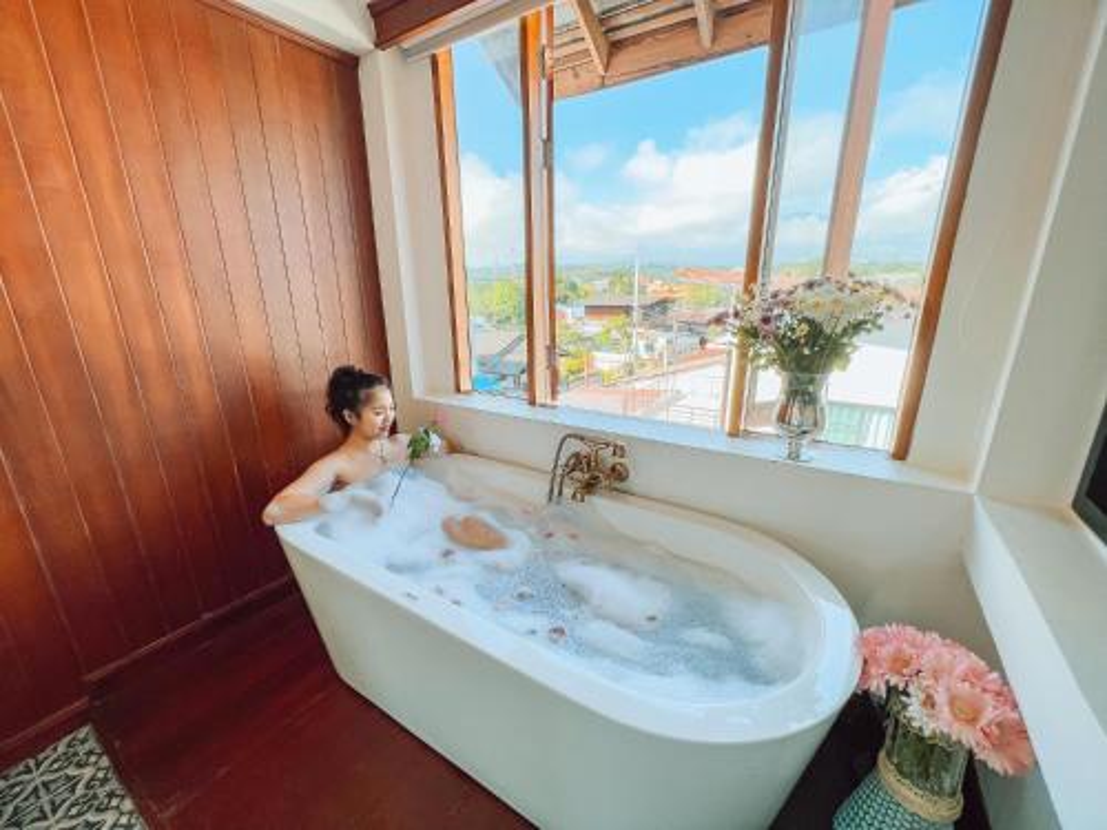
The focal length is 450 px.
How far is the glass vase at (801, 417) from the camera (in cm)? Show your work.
Edges: (803, 372), (797, 461)
Actual size ~ 26.8 cm
Apparent size = sqrt((803 - 797)**2 + (461 - 372)**2) = 89 px
Distance = focal length * actual size / apparent size = 450 * 26.8 / 89 = 135.5 cm
